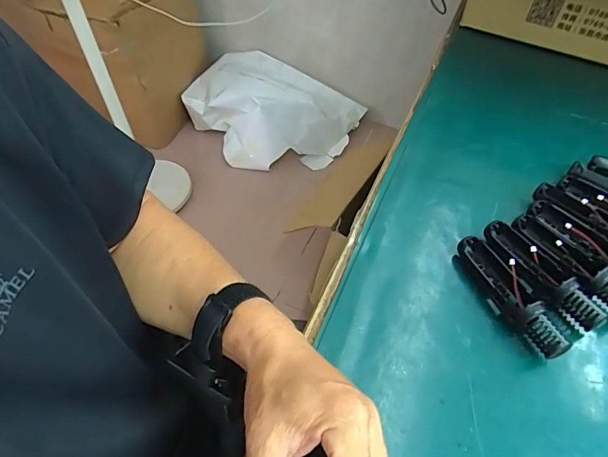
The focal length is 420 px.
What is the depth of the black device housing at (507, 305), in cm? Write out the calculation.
Edge pixels: (458, 244), (562, 354)
Real span ~ 13.4 cm
Span in pixels = sqrt((562 - 458)**2 + (354 - 244)**2) = 151 px
Depth = focal length * real span / span in pixels = 420 * 13.4 / 151 = 37.3 cm
